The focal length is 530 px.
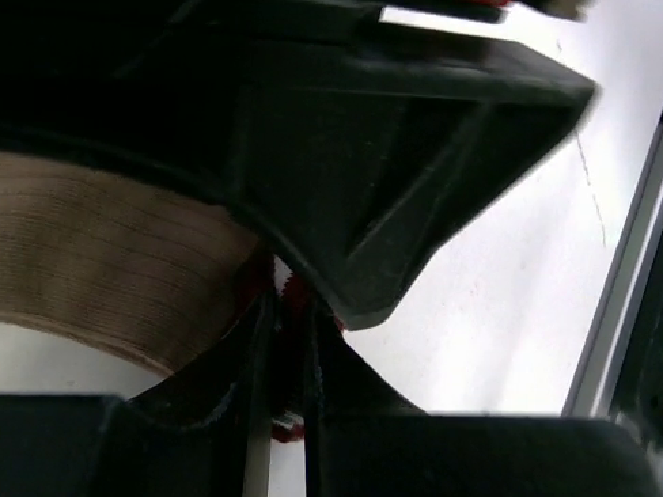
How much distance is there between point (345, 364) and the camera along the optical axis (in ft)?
0.31

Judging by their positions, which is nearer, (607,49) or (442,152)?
(442,152)

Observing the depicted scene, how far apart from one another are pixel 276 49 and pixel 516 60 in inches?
1.84

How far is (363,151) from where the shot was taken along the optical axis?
8.9 cm

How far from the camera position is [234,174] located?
7.0 centimetres

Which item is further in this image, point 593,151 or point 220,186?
point 593,151

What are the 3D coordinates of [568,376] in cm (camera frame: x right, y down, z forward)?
(10.4, 5.7, 23.7)

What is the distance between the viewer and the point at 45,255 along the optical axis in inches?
5.14

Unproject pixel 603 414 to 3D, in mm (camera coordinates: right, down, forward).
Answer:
(123, 75, 244)

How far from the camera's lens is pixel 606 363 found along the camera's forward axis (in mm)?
249

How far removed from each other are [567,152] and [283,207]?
8.07 inches

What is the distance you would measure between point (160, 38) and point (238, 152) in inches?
0.84

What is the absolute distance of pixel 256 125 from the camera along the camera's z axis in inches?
2.88

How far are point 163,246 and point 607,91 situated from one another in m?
0.24

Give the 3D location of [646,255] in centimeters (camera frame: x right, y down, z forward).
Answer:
(16.0, 0.4, 27.4)

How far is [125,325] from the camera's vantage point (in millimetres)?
134

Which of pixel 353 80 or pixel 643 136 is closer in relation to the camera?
pixel 353 80

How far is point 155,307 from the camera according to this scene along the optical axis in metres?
0.14

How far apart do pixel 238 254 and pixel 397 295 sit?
0.159ft

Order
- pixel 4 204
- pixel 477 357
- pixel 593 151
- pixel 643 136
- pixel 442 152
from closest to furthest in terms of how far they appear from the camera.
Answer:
pixel 442 152
pixel 4 204
pixel 477 357
pixel 593 151
pixel 643 136

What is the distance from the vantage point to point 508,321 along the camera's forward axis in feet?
0.72

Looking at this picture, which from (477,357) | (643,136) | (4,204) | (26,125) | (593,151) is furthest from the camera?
(643,136)

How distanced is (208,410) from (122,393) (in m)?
0.08
